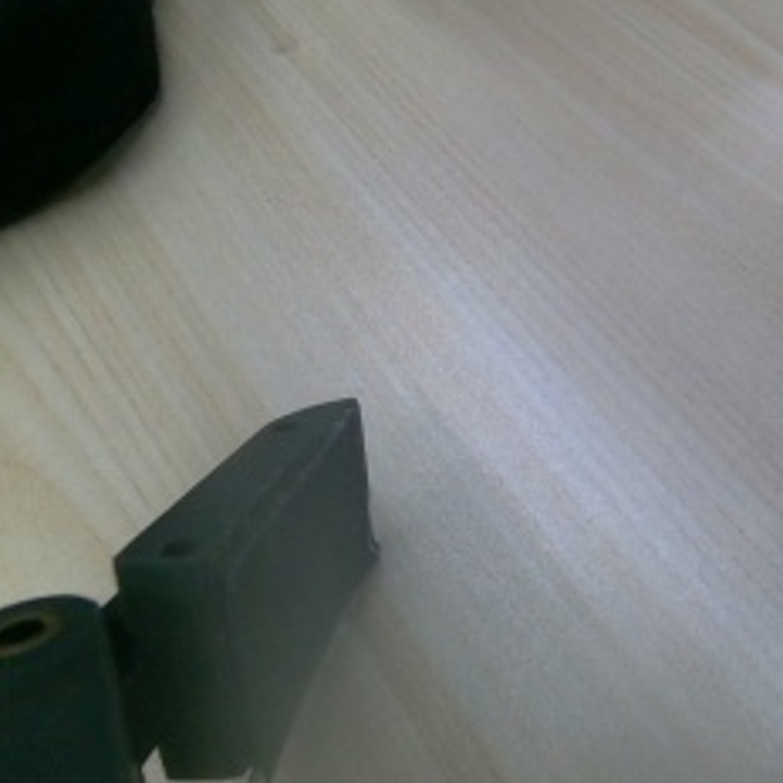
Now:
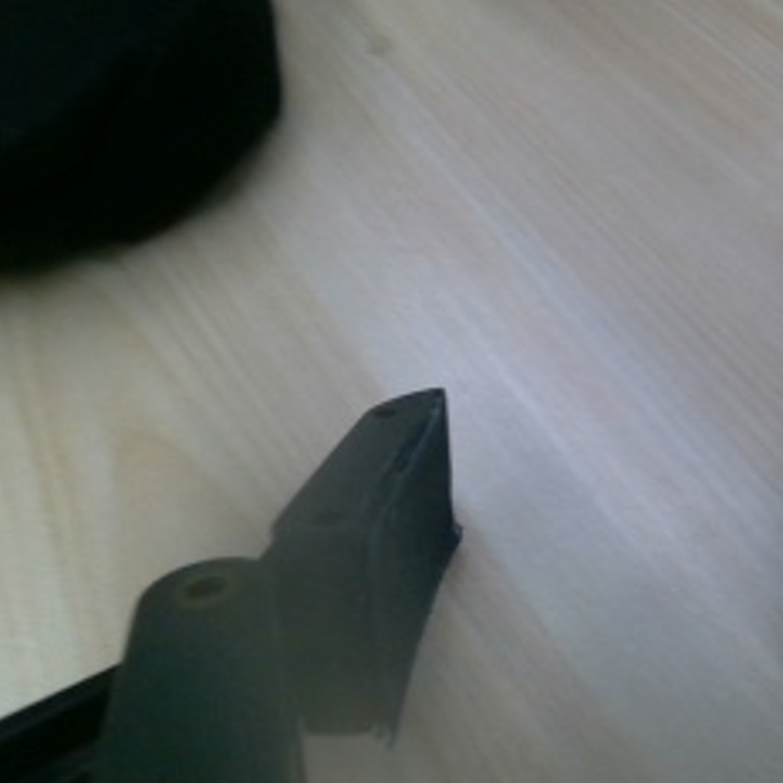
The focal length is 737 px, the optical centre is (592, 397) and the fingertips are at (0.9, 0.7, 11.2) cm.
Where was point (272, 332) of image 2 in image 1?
[148, 342]
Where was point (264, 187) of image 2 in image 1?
[147, 185]
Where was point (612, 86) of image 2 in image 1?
[525, 81]
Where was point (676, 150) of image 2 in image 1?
[589, 145]
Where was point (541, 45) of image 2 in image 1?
[453, 41]
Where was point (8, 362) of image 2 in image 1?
out of view
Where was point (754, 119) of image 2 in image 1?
[671, 111]
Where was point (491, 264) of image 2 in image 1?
[389, 267]
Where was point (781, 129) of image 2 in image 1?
[699, 121]
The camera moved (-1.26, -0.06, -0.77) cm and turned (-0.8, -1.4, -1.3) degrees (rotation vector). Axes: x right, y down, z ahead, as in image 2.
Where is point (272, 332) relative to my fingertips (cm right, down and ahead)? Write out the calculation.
Same point in image 1: (148, 342)
Lens distortion: small
With the camera's turn undone = (148, 342) rotated by (0.8, 1.4, 1.3) degrees = (173, 323)
Shift in x = 173 - 272 = -99 px
Pixels from centre = 173 - 592 = -419 px
Depth = (focal length * move right - pixels from centre * move ahead) / shift = (737 * (-1.26) - (-419) * (-0.77)) / (-99) = (-928.62 - 322.63) / (-99) = -1251.25 / (-99) = 12.6 cm
Right of the camera = (x - centre x) * depth / focal length = (272 - 592) * 12.6 / 737 = -5.5 cm
Down from the camera = (y - centre y) * depth / focal length = (332 - 397) * 12.6 / 737 = -1.1 cm
Offset = (right, down, depth) - fingertips = (-5.5, -1.1, 12.6) - (0.9, 0.7, 11.2) = (-6.4, -1.8, 1.4) cm
Is that point where the fingertips would close? no
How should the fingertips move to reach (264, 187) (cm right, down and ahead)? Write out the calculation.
Same point in image 1: (147, 185)
Lens distortion: small
With the camera's turn undone = (147, 185) rotated by (0.8, 1.4, 1.3) degrees = (174, 167)
Shift in x = 174 - 264 = -90 px
Pixels from centre = 174 - 592 = -418 px
Depth = (focal length * move right - pixels from centre * move ahead) / shift = (737 * (-1.26) - (-418) * (-0.77)) / (-90) = (-928.62 - 321.86) / (-90) = -1250.48 / (-90) = 13.9 cm
Right of the camera = (x - centre x) * depth / focal length = (264 - 592) * 13.9 / 737 = -6.2 cm
Down from the camera = (y - centre y) * depth / focal length = (187 - 397) * 13.9 / 737 = -4.0 cm
Offset = (right, down, depth) - fingertips = (-6.2, -4.0, 13.9) - (0.9, 0.7, 11.2) = (-7.1, -4.7, 2.7) cm
Is that point where the fingertips would close? no
